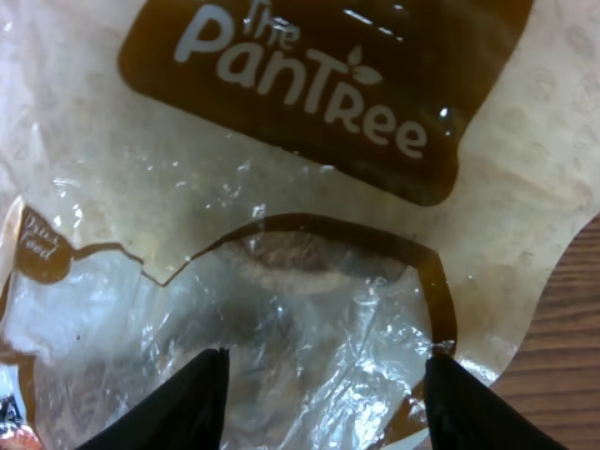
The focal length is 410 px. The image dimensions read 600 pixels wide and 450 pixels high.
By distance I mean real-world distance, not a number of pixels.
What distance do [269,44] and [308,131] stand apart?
0.074 ft

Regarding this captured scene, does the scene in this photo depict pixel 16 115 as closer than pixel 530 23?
No

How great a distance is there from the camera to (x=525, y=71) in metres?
0.094

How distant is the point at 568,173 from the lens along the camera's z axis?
0.338 ft

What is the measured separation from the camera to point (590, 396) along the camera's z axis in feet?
0.456

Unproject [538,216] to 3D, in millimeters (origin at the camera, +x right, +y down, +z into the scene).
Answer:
(67, -2, 109)

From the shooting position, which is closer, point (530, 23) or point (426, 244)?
point (530, 23)

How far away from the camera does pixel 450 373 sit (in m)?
0.078

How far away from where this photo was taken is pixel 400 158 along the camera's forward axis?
0.105 metres

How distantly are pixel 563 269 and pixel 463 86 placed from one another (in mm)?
66

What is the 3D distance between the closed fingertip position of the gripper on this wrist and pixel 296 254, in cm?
3.2

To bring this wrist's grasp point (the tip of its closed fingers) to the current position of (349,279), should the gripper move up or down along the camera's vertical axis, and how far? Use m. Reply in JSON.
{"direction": "up", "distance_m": 0.019}

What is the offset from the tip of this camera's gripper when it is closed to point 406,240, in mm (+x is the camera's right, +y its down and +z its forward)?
(24, -30, 18)

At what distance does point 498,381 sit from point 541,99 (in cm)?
9.9

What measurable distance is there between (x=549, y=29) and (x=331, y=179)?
0.063 metres

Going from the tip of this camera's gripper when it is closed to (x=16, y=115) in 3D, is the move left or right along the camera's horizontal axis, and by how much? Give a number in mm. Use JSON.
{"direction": "left", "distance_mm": 81}

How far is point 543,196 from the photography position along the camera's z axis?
106 millimetres

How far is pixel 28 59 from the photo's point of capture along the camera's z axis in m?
0.106

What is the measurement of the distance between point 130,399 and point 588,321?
0.143 meters

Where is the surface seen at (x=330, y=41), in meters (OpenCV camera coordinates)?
(0.007, -0.044, 0.096)

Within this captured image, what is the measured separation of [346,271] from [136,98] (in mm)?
72

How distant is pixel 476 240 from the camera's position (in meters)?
0.112

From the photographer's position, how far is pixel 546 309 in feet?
0.410

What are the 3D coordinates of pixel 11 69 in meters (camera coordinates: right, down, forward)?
(-0.073, -0.040, 0.107)
